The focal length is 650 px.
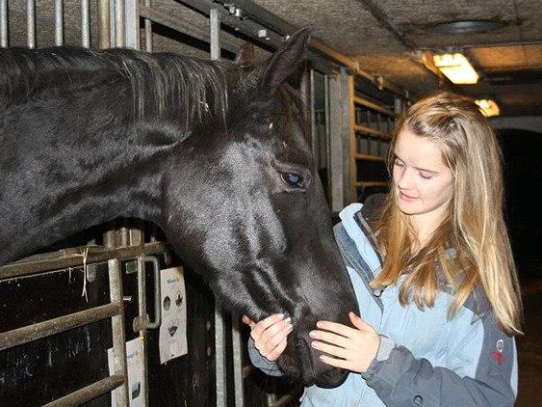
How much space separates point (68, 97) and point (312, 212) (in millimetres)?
733

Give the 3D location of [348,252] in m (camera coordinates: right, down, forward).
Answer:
(0.23, 0.14, 1.94)

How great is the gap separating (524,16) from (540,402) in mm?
3001

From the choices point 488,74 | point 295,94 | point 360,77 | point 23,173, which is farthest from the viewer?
point 488,74

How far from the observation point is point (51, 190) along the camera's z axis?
166 cm

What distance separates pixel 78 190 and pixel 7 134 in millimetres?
226

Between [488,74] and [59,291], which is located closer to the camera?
[59,291]

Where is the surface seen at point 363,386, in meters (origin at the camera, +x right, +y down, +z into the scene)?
(0.26, 0.51, 1.85)

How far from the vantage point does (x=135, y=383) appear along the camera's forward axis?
254 cm

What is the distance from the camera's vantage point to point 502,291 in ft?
5.69

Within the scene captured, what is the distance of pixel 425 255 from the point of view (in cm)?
182

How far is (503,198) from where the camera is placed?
2.03 meters

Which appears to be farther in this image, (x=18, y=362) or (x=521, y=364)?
(x=521, y=364)

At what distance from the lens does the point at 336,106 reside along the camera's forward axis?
465 centimetres

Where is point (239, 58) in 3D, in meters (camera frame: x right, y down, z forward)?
(-0.10, -0.48, 2.14)

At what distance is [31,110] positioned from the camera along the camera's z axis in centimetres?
164

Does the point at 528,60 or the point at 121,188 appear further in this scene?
the point at 528,60

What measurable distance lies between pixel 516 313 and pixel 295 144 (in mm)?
749

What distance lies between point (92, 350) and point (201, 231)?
76cm

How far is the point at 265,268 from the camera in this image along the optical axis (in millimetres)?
1831

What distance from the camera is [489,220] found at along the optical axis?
1.84 m

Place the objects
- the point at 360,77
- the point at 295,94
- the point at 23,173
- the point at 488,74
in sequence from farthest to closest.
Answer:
1. the point at 488,74
2. the point at 360,77
3. the point at 295,94
4. the point at 23,173

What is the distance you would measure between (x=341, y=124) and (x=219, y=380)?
233 centimetres
